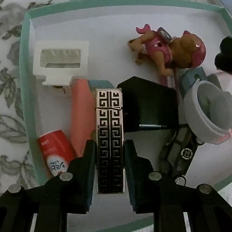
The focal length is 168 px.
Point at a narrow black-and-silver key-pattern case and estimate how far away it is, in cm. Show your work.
Location: (109, 111)
Edge pixels: (96, 141), (123, 141)
Size in pixels = 123 - 96 = 27 px
True size ≈ 1.8 cm
Depth = focal length * true size / size in pixels = 168 * 1.8 / 27 = 11.2 cm
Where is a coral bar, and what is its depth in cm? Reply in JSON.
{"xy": [81, 113], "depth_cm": 13.8}
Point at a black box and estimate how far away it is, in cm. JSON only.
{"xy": [149, 105], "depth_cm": 13.1}
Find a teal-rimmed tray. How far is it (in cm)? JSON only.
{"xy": [122, 3], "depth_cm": 17.6}
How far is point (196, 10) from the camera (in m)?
0.201
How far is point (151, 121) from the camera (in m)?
0.128
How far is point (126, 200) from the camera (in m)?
0.146
